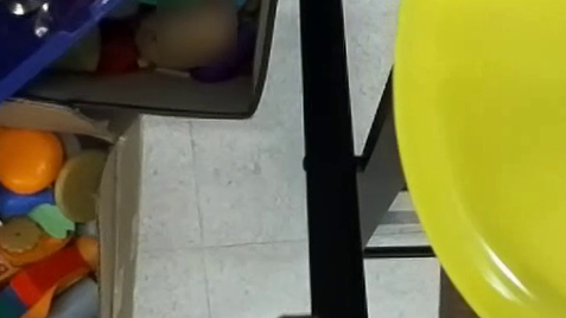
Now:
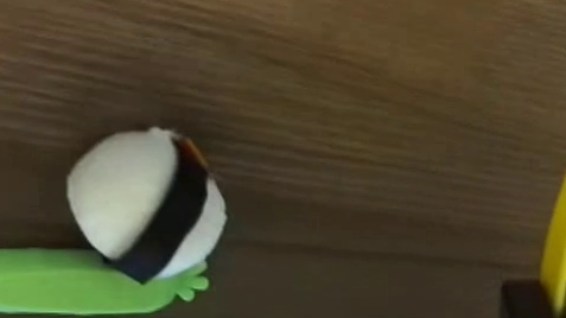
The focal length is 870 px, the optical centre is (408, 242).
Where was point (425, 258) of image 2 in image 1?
out of view
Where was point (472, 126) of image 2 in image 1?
out of view
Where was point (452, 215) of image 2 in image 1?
out of view
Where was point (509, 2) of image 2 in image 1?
out of view
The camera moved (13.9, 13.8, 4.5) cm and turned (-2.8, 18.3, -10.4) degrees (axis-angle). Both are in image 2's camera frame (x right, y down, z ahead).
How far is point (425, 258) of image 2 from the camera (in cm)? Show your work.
In image 1: out of view, so can't triangulate
Estimated depth ≈ 33.7 cm
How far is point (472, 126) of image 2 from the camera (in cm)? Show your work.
In image 1: out of view, so can't triangulate
Estimated depth ≈ 32.1 cm
